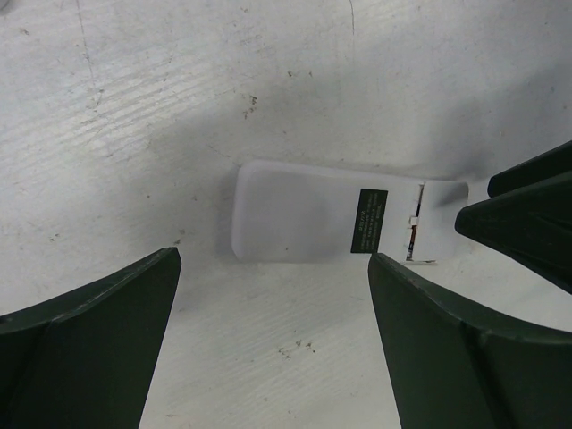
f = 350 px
estimated depth of point (309, 96): 18.8cm
farther of point (84, 120) and point (365, 113): point (365, 113)
depth of the small dark label seen at (369, 231): 19.7cm
